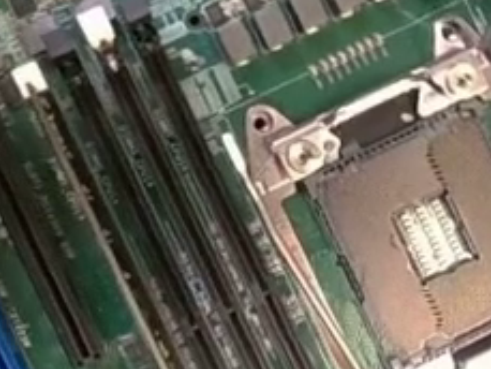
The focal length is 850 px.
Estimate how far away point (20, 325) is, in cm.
22.4
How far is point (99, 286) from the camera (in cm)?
22.4
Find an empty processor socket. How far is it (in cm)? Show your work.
Location: (429, 237)
Endpoints: (387, 142), (481, 337)
Size in pixels = sqrt((481 - 387)^2 + (337 - 142)^2) = 216 px
Physical size ≈ 5.8 cm
Distance from the camera = focal length * physical size / size in pixels = 850 * 5.8 / 216 = 22.8 cm
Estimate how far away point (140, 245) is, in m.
0.222
